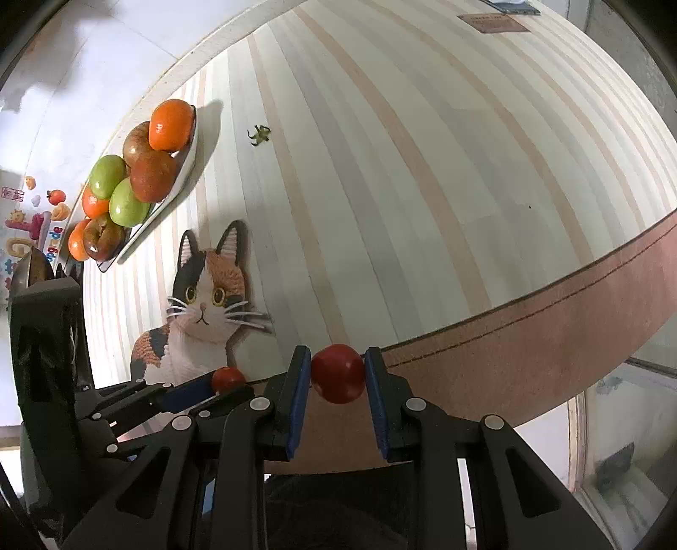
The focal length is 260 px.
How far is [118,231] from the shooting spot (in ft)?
0.80

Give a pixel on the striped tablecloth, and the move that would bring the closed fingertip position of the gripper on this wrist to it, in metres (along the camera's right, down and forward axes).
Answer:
(402,190), offset (0.041, -0.097, 0.023)

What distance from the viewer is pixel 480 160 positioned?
0.444ft

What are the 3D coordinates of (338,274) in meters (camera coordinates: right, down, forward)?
(0.001, -0.008, 0.163)

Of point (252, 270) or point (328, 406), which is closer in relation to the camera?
point (328, 406)

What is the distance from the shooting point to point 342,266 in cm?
16.3

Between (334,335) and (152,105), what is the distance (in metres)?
0.51

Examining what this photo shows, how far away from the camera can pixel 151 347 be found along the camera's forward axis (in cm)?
23.7

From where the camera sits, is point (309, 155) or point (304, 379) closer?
point (304, 379)

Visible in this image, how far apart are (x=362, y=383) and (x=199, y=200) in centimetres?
22.2

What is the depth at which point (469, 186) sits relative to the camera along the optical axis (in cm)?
13.7

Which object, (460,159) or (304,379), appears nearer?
(304,379)

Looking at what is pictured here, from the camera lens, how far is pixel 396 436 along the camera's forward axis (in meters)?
0.07

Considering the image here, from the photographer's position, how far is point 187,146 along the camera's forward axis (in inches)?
8.74

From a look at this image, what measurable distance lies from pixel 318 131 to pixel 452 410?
8.52 inches

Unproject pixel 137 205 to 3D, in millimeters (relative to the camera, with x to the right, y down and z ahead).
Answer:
(-220, -90, 218)

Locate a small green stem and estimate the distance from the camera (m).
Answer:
[259,134], 0.201 m

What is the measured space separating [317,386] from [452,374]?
77 mm

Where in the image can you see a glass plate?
[185, 169]

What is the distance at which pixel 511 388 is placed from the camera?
0.391ft
